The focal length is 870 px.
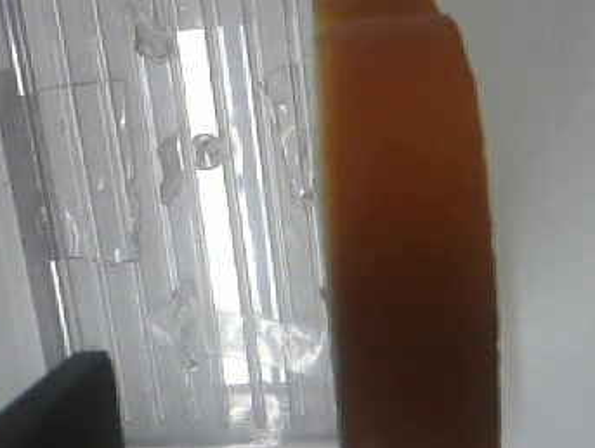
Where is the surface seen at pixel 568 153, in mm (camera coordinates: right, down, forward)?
(73, -19, 229)

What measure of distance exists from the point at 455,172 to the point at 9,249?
7.61 inches

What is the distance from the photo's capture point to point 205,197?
24.9 cm

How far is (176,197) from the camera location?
0.823 ft

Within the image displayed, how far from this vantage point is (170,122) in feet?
0.801

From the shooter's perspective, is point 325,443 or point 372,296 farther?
point 325,443

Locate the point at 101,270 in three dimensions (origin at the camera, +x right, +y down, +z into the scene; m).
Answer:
(-0.057, 0.013, 0.261)

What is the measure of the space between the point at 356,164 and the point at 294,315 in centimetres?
15.5

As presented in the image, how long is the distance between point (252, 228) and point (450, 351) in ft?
0.497

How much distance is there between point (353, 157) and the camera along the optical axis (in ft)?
0.346

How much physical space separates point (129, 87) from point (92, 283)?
0.060 m

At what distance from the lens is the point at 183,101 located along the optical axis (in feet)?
0.794

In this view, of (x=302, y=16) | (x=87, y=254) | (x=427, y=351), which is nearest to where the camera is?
(x=427, y=351)

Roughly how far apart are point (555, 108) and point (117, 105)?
12.1 cm

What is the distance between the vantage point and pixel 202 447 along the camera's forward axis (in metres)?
0.275

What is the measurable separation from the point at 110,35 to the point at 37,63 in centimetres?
2.3

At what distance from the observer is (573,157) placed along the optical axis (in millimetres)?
229

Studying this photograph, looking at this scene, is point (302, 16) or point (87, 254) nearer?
point (302, 16)

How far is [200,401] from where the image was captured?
27.0 centimetres

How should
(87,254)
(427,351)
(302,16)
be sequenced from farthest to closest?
(87,254)
(302,16)
(427,351)

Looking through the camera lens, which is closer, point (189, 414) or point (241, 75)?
point (241, 75)

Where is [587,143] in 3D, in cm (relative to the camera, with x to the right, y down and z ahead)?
(7.8, -2.2, 22.8)

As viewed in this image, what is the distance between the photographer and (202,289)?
25.8 cm
